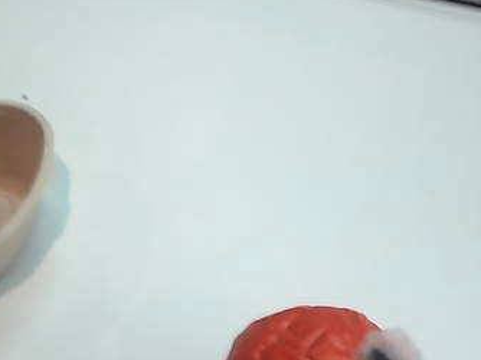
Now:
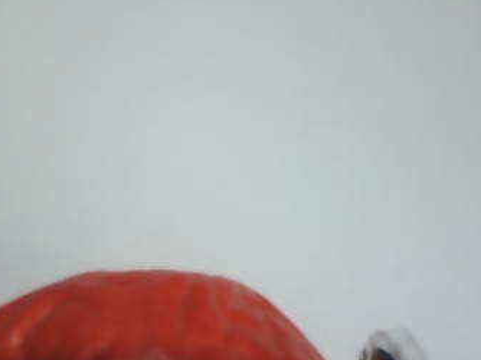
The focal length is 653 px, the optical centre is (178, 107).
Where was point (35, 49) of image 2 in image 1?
[220, 184]
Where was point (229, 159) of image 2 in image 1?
[344, 262]
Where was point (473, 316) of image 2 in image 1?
out of view
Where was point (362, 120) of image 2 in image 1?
[423, 245]
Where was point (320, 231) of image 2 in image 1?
[398, 308]
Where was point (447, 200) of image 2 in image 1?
[471, 297]
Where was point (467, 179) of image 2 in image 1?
out of view
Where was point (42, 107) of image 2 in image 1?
[229, 221]
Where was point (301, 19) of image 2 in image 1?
[385, 178]
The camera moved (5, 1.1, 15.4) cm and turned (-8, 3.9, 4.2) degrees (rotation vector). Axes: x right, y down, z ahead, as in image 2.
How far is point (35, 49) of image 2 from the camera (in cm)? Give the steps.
Match in image 1: (220, 184)
Lens distortion: small
Corrected for the turn = (220, 184) rotated by (8, -3.9, -4.2) degrees = (177, 91)
Disparity in x = 177 − 35 = 142 px
Pixels from centre = 177 − 178 = -1 px
Depth = (focal length × move right − pixels from centre × move ahead) ÷ disparity = (653 × 5 − (-1) × 15.4) ÷ 142 = (3265 − (-15.4)) ÷ 142 = 3280.4 ÷ 142 = 23.1 cm
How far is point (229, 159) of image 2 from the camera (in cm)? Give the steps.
Match in image 1: (344, 262)
Lens distortion: small
Corrected for the turn = (344, 262) rotated by (8, -3.9, -4.2) degrees = (302, 156)
Disparity in x = 302 − 229 = 73 px
Pixels from centre = 302 − 178 = 124 px
Depth = (focal length × move right − pixels from centre × move ahead) ÷ disparity = (653 × 5 − 124 × 15.4) ÷ 73 = (3265 − 1909.6) ÷ 73 = 1355.4 ÷ 73 = 18.6 cm
